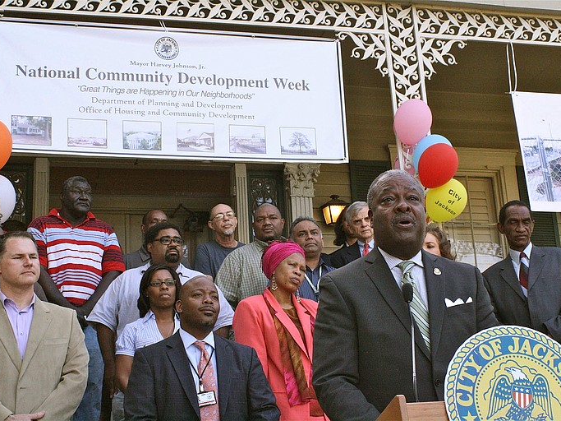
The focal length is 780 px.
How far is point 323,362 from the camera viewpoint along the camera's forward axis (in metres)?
2.64

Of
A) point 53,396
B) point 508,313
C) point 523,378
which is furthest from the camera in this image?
point 508,313

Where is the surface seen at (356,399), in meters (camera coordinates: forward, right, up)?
(2.48, 0.24, -0.60)

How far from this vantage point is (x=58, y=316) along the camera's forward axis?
478cm

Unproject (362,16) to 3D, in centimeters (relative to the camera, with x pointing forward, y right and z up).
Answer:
(727, 77, 181)

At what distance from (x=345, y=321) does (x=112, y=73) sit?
463cm

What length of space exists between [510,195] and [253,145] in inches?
192

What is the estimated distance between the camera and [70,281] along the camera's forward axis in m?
5.89

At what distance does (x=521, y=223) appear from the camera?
6.13 metres

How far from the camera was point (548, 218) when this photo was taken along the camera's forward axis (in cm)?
1054

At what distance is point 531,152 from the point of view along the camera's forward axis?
7277mm

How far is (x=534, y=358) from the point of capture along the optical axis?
2.22 m

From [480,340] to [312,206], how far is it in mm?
7164

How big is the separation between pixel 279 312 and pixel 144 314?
1.01 m

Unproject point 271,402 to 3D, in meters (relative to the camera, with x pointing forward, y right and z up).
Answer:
(4.46, -0.05, -1.10)

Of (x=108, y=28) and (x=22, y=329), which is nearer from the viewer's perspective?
(x=22, y=329)

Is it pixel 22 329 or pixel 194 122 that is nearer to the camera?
pixel 22 329

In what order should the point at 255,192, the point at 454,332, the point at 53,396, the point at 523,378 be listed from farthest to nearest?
the point at 255,192 → the point at 53,396 → the point at 454,332 → the point at 523,378

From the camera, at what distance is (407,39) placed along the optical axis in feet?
24.2

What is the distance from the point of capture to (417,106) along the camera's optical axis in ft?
22.3

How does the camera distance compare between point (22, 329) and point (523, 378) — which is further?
point (22, 329)

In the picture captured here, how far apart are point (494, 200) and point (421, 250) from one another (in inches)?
316

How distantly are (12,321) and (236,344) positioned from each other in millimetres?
1356
